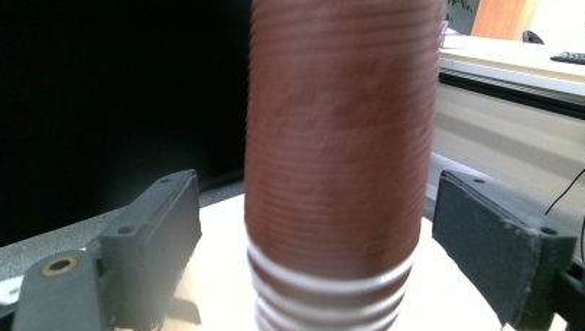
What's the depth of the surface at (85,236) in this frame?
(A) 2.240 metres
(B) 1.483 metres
B

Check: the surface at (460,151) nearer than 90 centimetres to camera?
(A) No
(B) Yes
A

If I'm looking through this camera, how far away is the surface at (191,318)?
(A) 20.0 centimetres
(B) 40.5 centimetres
B

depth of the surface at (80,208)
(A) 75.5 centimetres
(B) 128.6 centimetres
B

